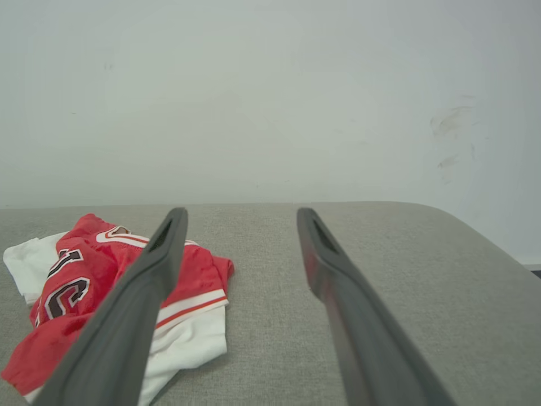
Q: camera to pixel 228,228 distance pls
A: The camera is 405 millimeters from pixel 228,228.
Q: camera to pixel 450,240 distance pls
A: The camera is 408 millimeters from pixel 450,240.
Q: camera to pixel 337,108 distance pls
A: The camera is 606 millimeters from pixel 337,108.
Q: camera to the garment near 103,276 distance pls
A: The camera is 225 millimeters from the garment near 103,276.
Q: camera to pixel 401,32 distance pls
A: The camera is 559 millimeters from pixel 401,32.
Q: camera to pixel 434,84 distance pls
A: The camera is 606 millimeters from pixel 434,84.
